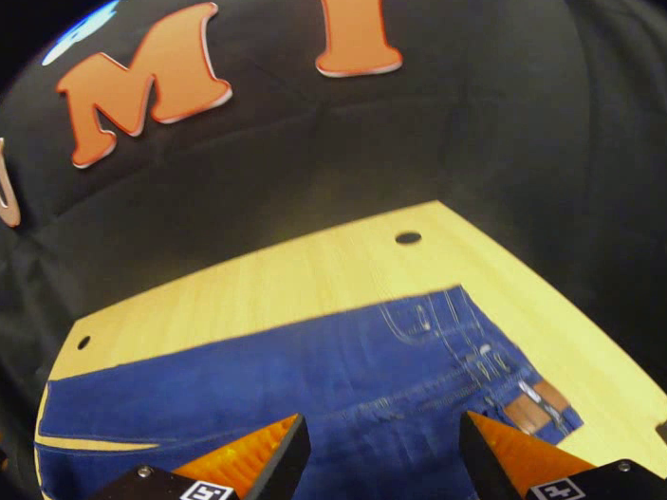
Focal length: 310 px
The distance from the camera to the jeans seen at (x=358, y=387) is 12.4 inches.
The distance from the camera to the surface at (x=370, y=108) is 19.4 inches.
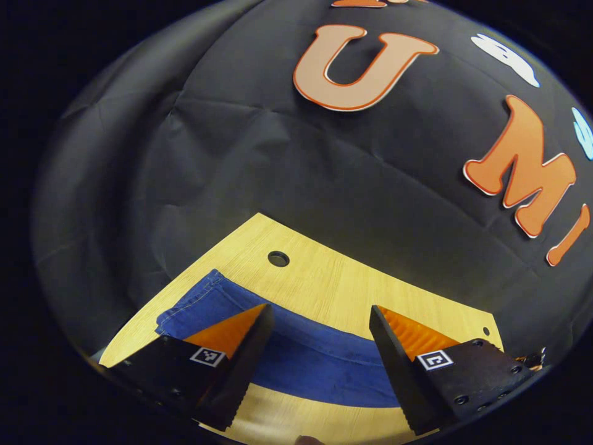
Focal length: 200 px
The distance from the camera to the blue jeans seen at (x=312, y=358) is 10.9 inches.
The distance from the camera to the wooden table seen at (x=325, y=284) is 18.7 inches.
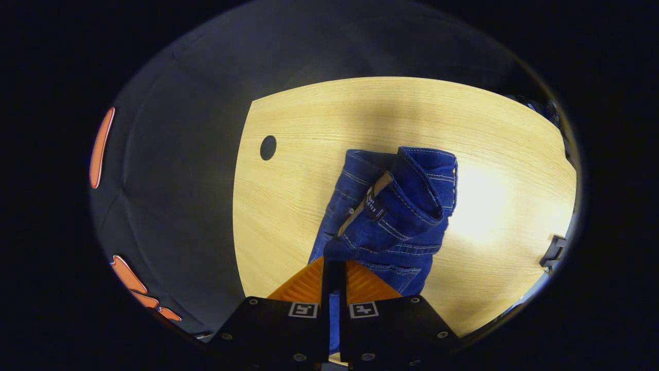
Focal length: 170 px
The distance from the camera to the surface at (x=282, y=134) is 11.3 inches.
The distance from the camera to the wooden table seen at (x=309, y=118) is 10.0 inches.
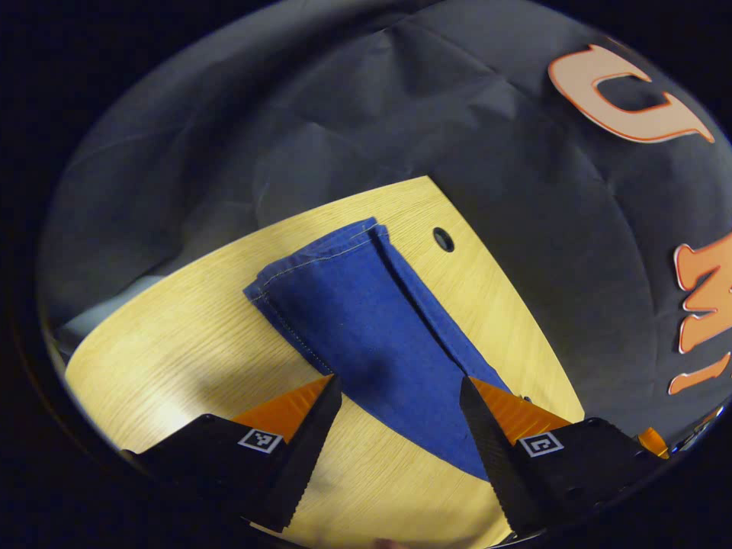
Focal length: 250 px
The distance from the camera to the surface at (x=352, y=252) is 12.0 inches.
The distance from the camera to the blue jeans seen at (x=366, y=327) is 10.5 inches.
